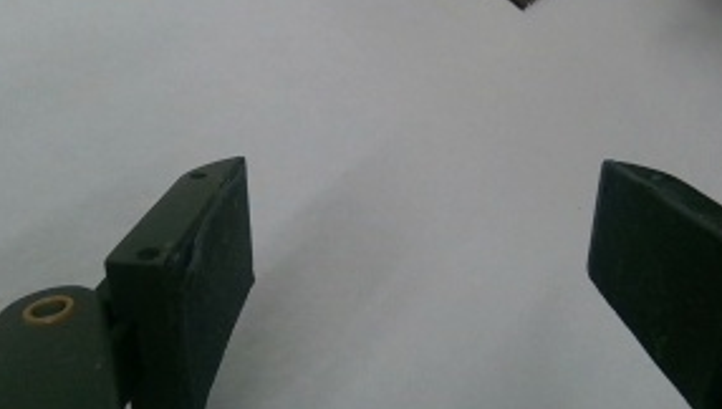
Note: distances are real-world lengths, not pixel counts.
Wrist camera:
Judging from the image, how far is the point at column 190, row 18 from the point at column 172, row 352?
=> 0.130 metres
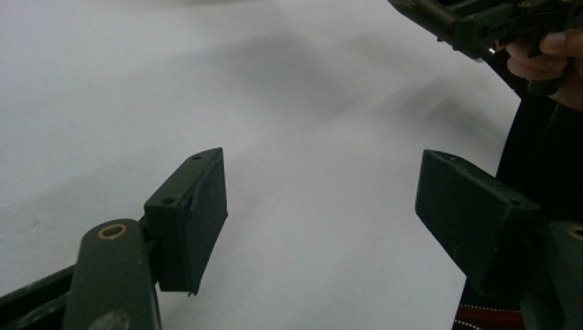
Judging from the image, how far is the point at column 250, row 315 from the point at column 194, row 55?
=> 0.161 metres
